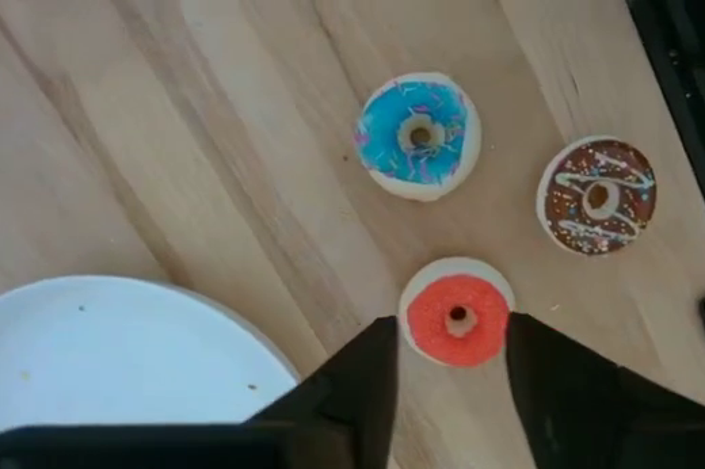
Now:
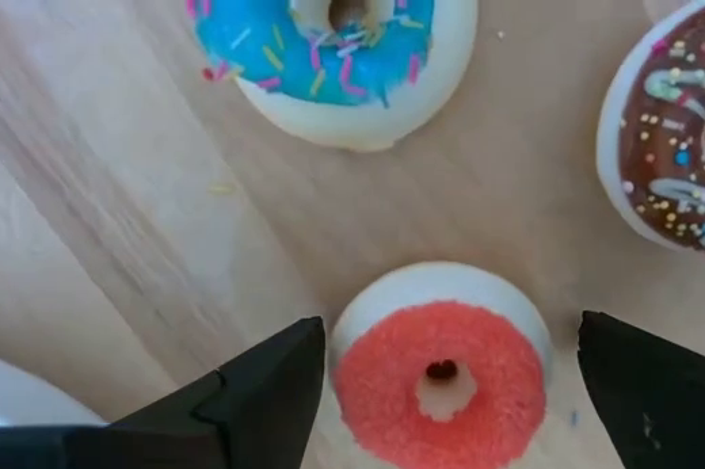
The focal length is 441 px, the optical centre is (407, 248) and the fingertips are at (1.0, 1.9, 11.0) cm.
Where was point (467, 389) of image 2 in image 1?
[471, 321]
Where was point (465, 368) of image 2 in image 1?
[470, 310]
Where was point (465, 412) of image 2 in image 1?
[470, 332]
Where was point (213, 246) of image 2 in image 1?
[338, 245]
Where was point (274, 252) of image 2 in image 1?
[371, 248]
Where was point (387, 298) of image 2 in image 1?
[433, 273]
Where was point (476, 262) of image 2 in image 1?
[477, 256]
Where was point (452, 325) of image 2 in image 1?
[465, 286]
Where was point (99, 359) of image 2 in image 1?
[268, 305]
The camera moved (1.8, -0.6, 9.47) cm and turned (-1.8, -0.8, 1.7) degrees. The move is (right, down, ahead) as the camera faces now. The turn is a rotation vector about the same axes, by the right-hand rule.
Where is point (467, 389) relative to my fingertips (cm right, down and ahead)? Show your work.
In image 1: (471, 321)
Lens distortion: small
With the camera's turn undone = (471, 321) rotated by (1.8, 0.8, -1.7) degrees = (479, 305)
Disparity in y = 305 − 389 = -84 px
Pixels from centre = 305 − 248 = 57 px
Depth = (focal length × move down − pixels from centre × move ahead) / disparity = (441 × (-0.6) − 57 × 9.47) / (-84) = (-264.6 − 539.79) / (-84) = -804.39 / (-84) = 9.6 cm
Right of the camera = (x − centre x) × depth / focal length = (467 − 407) × 9.6 / 441 = 1.3 cm
Down from the camera = (y − centre y) × depth / focal length = (389 − 248) × 9.6 / 441 = 3.1 cm
From the fingertips = (right, down, depth) − fingertips = (1.3, 3.1, 9.6) − (1.0, 1.9, 11.0) = (0.3, 1.2, -1.4) cm
Between the fingers? yes
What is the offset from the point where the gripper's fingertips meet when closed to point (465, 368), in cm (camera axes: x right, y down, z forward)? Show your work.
In image 1: (470, 310)
Lens distortion: small
With the camera's turn undone = (470, 310) rotated by (1.8, 0.8, -1.7) degrees = (478, 294)
Disparity in y = 294 − 368 = -74 px
Pixels from centre = 294 − 248 = 46 px
Depth = (focal length × move down − pixels from centre × move ahead) / disparity = (441 × (-0.6) − 46 × 9.47) / (-74) = (-264.6 − 435.62) / (-74) = -700.22 / (-74) = 9.5 cm
Right of the camera = (x − centre x) × depth / focal length = (465 − 407) × 9.5 / 441 = 1.2 cm
Down from the camera = (y − centre y) × depth / focal length = (368 − 248) × 9.5 / 441 = 2.6 cm
From the fingertips = (right, down, depth) − fingertips = (1.2, 2.6, 9.5) − (1.0, 1.9, 11.0) = (0.2, 0.7, -1.5) cm
Between the fingers? yes
